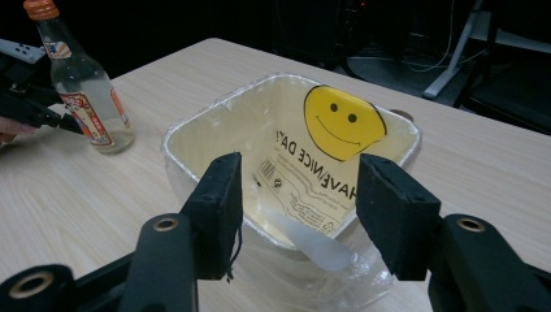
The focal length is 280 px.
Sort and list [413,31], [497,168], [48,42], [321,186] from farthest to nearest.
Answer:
[413,31]
[497,168]
[48,42]
[321,186]

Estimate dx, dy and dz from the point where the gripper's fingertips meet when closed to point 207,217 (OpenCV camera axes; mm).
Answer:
(-26, 9, -41)

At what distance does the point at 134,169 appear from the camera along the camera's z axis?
1.325ft

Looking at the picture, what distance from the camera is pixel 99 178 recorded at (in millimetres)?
393

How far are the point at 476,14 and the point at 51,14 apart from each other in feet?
6.31

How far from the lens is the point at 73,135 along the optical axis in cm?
46.8

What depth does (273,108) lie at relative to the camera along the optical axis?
0.979 feet

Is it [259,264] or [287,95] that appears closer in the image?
[259,264]

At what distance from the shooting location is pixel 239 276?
285 millimetres

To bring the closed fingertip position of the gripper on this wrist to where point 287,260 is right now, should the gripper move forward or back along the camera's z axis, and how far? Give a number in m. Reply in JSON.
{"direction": "forward", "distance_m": 0.043}

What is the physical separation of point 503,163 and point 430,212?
42.7 cm

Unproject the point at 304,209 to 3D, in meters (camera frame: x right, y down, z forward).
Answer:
(0.031, 0.057, 0.295)

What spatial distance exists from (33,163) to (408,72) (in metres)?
1.96

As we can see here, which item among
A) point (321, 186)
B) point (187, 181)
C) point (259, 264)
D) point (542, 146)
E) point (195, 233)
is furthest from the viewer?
point (542, 146)

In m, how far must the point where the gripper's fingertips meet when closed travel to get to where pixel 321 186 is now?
0.18

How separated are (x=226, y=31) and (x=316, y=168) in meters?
1.48

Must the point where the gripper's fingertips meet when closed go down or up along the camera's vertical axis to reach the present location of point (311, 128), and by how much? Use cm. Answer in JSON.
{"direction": "up", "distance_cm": 3.5}

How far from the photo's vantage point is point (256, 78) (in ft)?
1.94

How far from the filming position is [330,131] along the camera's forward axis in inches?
10.90

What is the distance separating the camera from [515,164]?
387 millimetres

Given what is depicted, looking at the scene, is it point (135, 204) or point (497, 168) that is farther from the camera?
point (497, 168)

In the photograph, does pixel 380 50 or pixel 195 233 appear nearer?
pixel 195 233

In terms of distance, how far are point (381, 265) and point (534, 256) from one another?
196 millimetres

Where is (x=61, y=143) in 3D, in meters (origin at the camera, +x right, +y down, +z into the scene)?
(-0.345, -0.019, 0.454)

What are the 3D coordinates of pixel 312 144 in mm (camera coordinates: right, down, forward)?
(40, -11, 298)

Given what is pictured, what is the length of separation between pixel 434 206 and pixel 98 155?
1.562 ft

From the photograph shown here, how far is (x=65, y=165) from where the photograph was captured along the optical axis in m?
0.41
